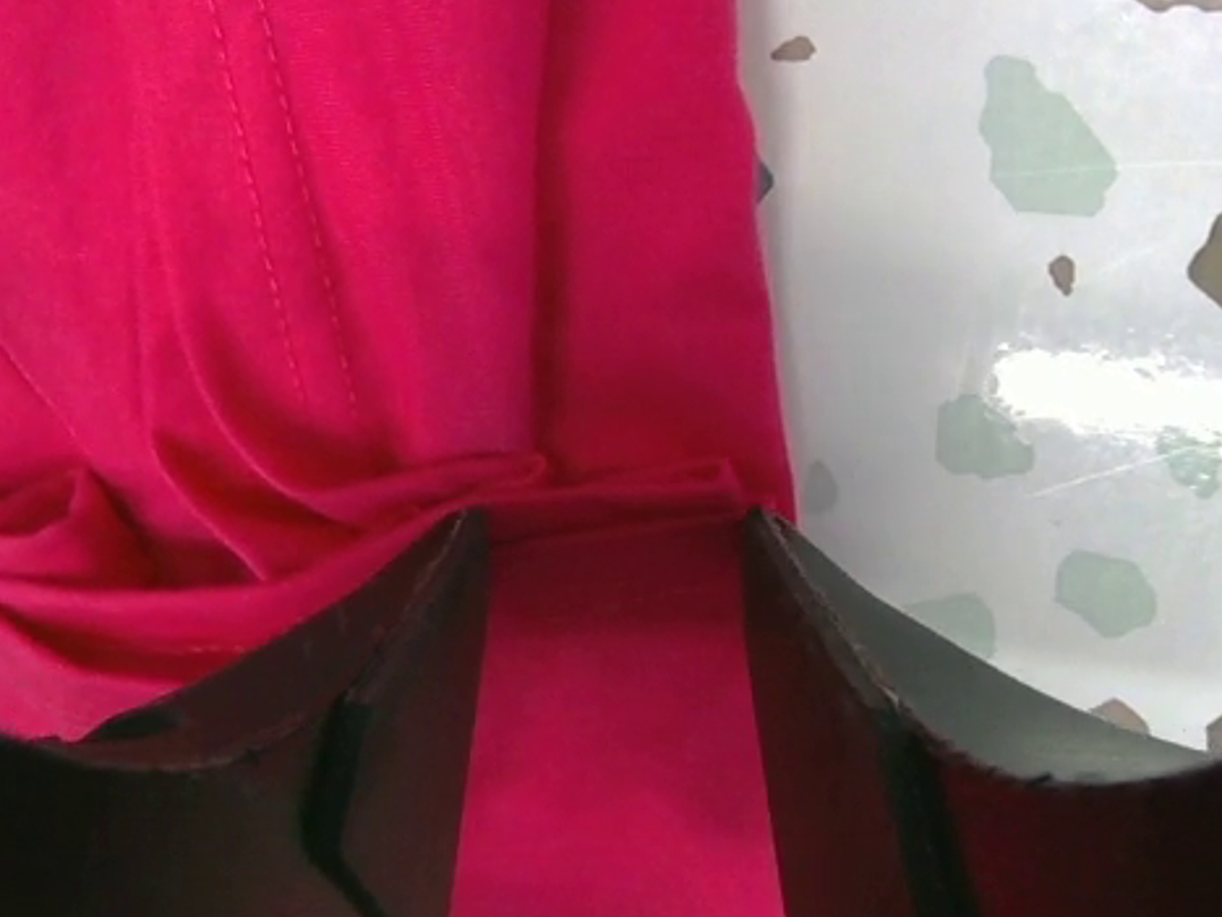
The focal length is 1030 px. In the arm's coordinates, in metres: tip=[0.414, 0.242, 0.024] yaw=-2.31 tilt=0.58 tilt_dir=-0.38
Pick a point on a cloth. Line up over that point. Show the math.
Cloth: pixel (157, 160)
Spot straight below the gripper: (611, 534)
Error right in the image ≈ -0.059 m
Error up in the image ≈ 0.053 m
Image right, in the arm's axes = (cos(yaw), sin(yaw)) = (cos(-2.31), sin(-2.31)) = (-0.674, -0.739)
Image up, in the arm's axes = (-sin(yaw), cos(yaw)) = (0.739, -0.674)
Move = error right × image right + error up × image up = -0.059 × (-0.674, -0.739) + 0.053 × (0.739, -0.674) = (0.079, 0.008) m
Target = tip + move = (0.414, 0.242) + (0.079, 0.008) = (0.493, 0.250) m
Length of the move = √(0.079² + 0.008²) = 0.079 m
Already lined up (within 0.02 m)? 0.079 ≥ 0.02, so no
